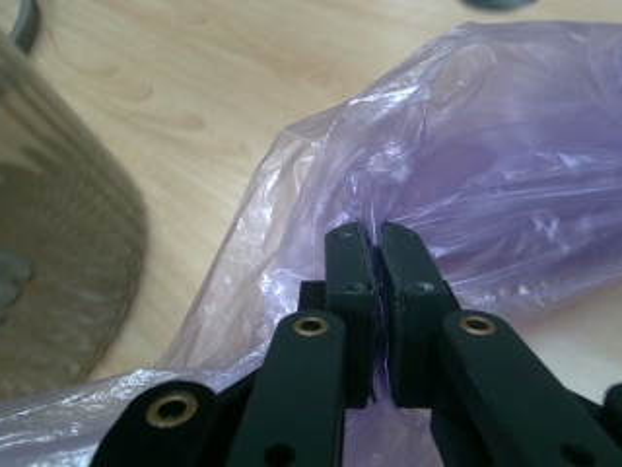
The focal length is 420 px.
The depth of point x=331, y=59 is 9.1 inches.
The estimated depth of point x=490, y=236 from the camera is 5.1 inches.
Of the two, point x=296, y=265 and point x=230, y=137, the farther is point x=230, y=137.
